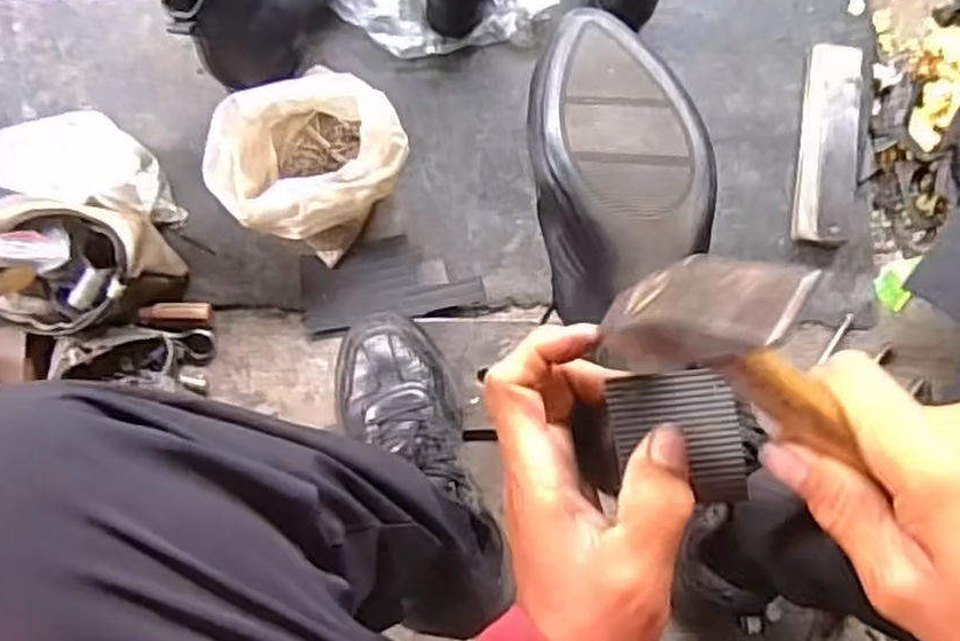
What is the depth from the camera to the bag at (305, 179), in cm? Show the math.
Edge pixels: (215, 109), (390, 196)
True size across the view ≈ 16.8 cm
Apparent size = √((390 - 215)² + (196 - 109)²) = 195 px
Focal length ≈ 800 px
Distance = focal length · true size / apparent size = 800 · 16.8 / 195 = 68.9 cm
